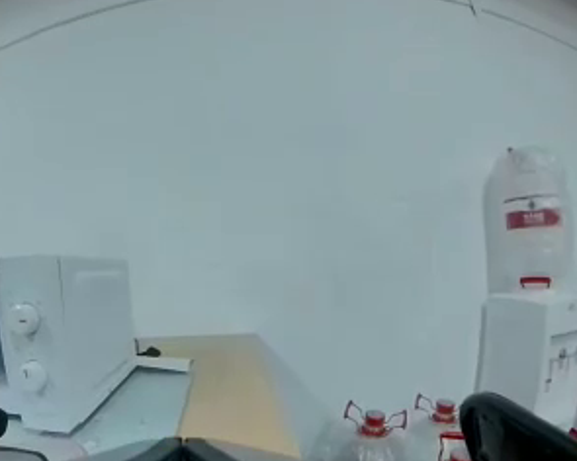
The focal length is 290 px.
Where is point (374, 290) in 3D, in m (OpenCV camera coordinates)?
(0.299, 0.195, 1.036)

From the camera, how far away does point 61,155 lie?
892 mm

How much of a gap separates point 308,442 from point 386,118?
3.947ft

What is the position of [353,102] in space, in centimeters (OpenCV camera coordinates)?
(24.8, -46.7, 112.1)

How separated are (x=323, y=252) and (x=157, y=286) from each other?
568 millimetres

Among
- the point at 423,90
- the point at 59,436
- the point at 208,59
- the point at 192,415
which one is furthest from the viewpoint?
the point at 423,90

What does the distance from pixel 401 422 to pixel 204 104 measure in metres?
1.216

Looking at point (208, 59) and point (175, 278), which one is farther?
point (208, 59)

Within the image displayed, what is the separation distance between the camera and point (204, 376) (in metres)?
0.539

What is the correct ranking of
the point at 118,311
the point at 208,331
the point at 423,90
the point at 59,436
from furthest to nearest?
the point at 423,90
the point at 208,331
the point at 118,311
the point at 59,436

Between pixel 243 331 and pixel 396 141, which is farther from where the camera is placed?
pixel 396 141

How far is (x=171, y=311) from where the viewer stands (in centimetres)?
89.4

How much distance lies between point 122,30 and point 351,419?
167.5 centimetres

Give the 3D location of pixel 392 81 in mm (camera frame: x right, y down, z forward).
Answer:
(419, -578, 1170)

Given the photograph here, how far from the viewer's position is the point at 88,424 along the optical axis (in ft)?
0.968

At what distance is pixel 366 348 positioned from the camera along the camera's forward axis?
3.293ft

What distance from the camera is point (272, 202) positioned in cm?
101.0

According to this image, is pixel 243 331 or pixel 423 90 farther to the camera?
pixel 423 90

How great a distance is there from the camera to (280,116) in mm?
1060

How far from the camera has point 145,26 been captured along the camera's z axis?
3.369 feet

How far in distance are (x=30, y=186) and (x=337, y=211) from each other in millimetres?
1138

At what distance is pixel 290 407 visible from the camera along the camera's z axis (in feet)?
3.032

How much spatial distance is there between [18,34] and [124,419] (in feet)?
5.534
